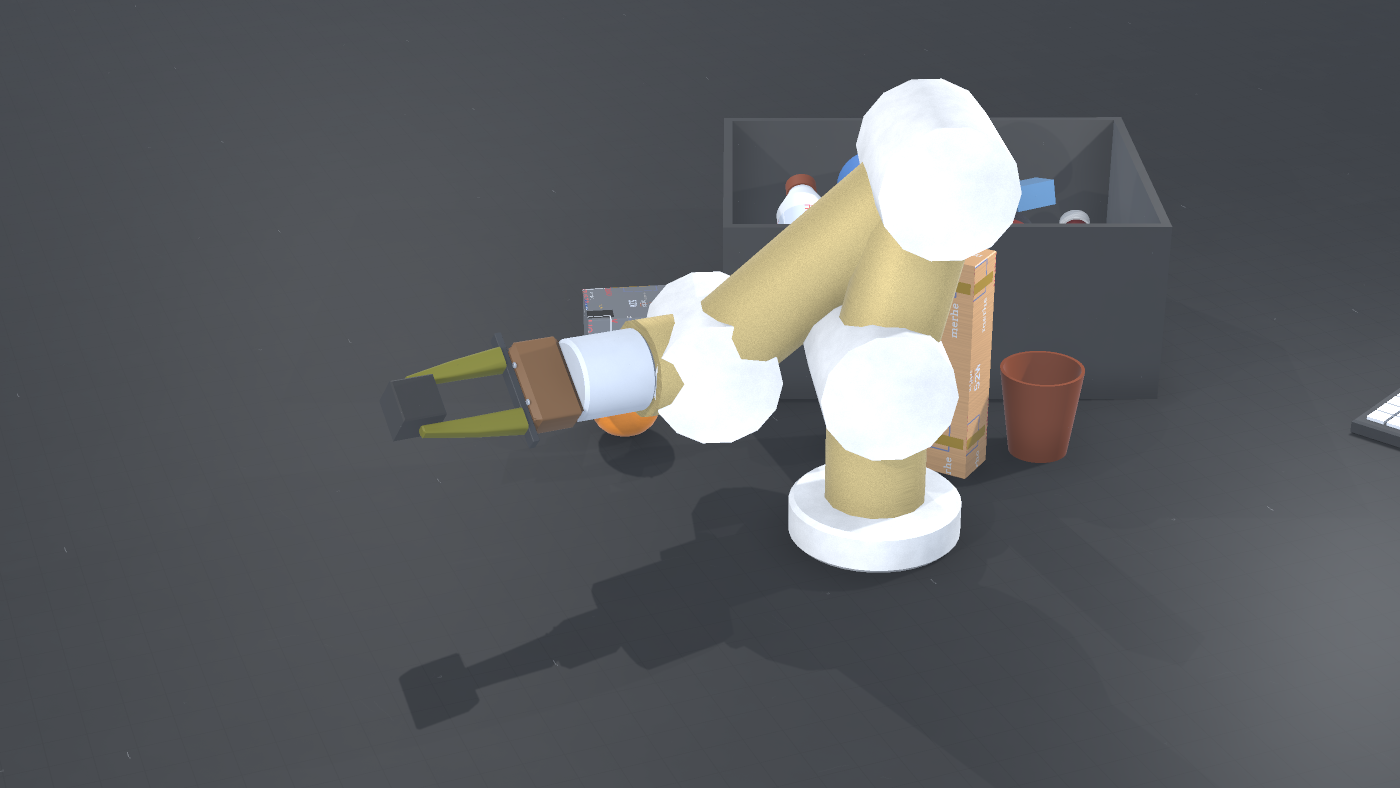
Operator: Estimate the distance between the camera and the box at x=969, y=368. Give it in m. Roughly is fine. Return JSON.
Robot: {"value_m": 1.9}
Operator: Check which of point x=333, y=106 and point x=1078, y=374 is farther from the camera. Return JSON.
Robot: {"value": "point x=333, y=106"}
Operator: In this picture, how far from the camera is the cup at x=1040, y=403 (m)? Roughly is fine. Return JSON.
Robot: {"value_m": 2.0}
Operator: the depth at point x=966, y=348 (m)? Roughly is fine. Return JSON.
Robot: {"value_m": 1.9}
